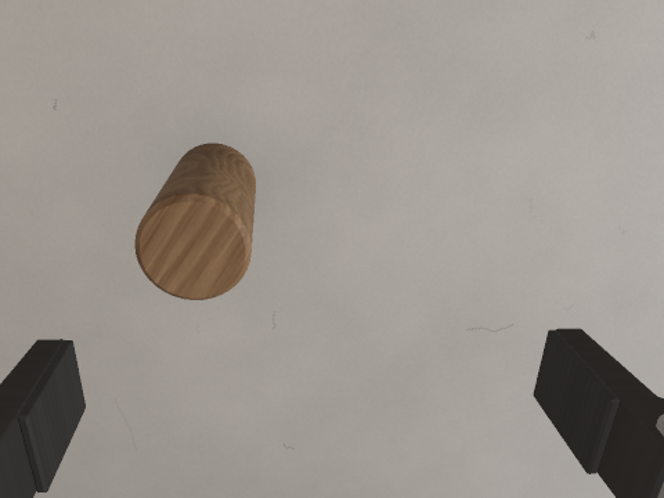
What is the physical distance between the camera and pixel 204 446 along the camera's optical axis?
6.80 inches

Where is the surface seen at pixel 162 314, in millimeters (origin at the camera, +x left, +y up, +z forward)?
(50, -19, 152)

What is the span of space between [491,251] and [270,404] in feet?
0.272

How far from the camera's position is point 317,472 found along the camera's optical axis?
0.182 metres

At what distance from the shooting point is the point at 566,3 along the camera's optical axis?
0.132m

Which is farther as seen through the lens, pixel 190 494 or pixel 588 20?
pixel 190 494

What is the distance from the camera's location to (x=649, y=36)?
0.137 m

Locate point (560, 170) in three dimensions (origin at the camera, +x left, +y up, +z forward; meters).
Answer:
(-0.062, 0.021, 0.149)

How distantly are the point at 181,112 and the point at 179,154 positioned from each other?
0.011 m

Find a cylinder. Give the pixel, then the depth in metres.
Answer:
[199, 224], 0.095 metres

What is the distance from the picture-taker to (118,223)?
0.459 ft

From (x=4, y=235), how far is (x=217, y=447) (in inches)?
3.66

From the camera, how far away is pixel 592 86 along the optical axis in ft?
0.461

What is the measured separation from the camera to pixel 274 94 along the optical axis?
0.433 ft

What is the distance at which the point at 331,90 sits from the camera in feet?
0.437

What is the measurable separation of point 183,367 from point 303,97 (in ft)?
0.288

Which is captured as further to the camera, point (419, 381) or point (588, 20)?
point (419, 381)
